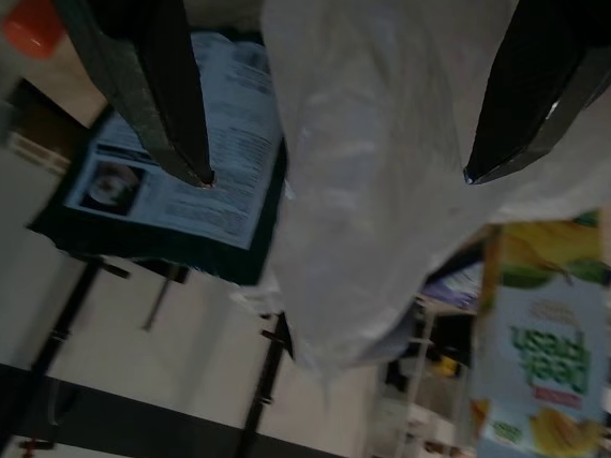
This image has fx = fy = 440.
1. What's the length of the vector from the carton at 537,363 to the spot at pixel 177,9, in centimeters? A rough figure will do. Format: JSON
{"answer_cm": 30}
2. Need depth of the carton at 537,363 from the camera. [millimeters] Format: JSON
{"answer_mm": 287}
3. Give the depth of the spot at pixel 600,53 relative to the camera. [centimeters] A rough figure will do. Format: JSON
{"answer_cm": 6}
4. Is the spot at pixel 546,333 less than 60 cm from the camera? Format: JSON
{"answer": true}
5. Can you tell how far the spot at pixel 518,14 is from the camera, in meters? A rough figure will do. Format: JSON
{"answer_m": 0.08}
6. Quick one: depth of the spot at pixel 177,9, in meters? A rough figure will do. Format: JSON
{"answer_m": 0.08}
